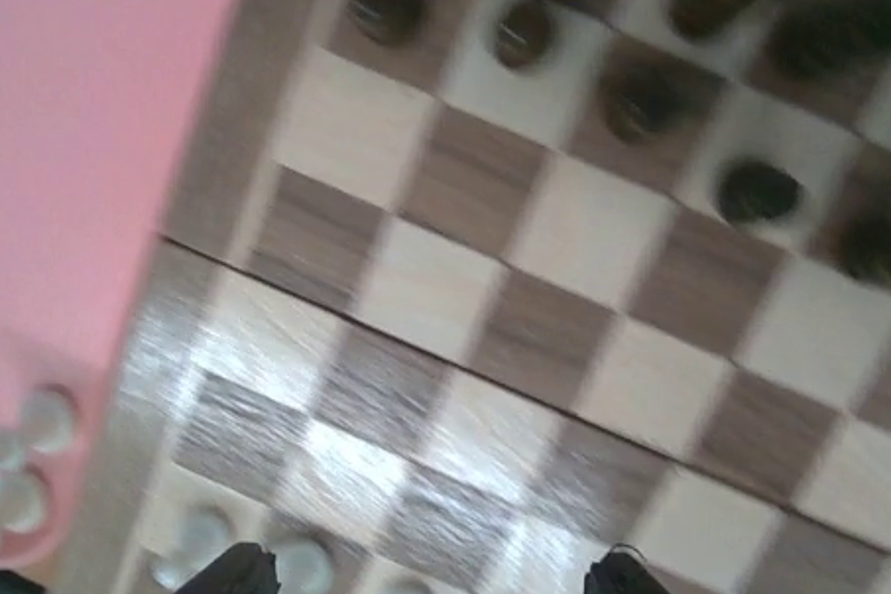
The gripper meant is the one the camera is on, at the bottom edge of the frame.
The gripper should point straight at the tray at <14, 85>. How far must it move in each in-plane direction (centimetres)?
12.0 cm left / 3.8 cm up.
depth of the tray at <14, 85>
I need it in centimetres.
About 21.6 cm.
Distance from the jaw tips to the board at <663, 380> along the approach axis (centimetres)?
About 9.6 cm.
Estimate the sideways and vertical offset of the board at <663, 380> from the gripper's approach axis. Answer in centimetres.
5.6 cm right / 2.5 cm down.
